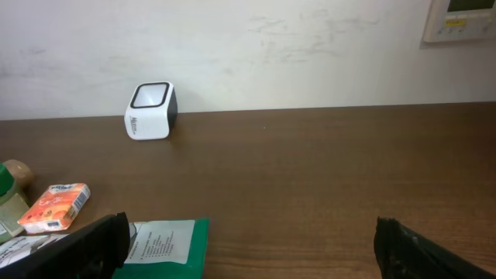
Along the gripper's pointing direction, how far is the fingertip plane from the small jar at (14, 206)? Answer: 6.9 in from the fingertips.
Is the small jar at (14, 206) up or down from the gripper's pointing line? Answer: It's down.
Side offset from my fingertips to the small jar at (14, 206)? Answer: I'd say 11.4 in left.
